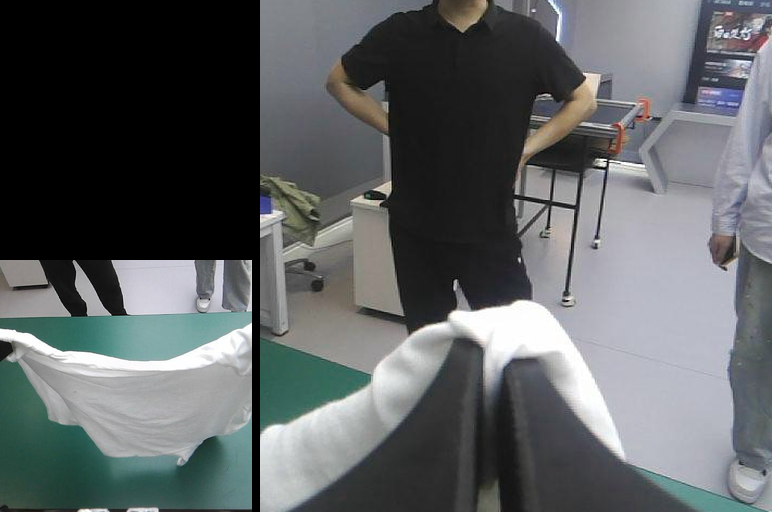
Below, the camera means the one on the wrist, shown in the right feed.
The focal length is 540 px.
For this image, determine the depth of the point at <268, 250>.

2.330 m

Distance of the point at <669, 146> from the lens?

4.600 m

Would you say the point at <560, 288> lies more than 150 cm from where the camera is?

Yes

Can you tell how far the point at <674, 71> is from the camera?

4.334 m

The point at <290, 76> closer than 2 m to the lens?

No

